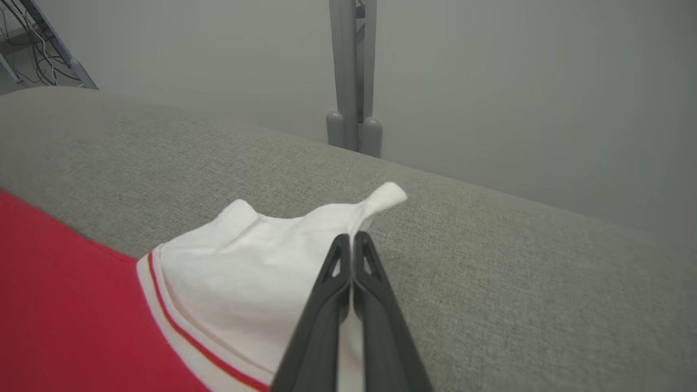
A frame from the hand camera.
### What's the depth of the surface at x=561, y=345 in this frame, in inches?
I'd estimate 5.2 inches.

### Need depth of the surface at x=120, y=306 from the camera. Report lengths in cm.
Depth: 13.9 centimetres.

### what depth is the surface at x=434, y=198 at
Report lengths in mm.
210 millimetres.

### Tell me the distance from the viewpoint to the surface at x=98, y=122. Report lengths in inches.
Its depth is about 11.4 inches.

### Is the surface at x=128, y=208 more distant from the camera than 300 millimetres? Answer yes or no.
no

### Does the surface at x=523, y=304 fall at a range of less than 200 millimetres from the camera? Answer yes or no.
yes

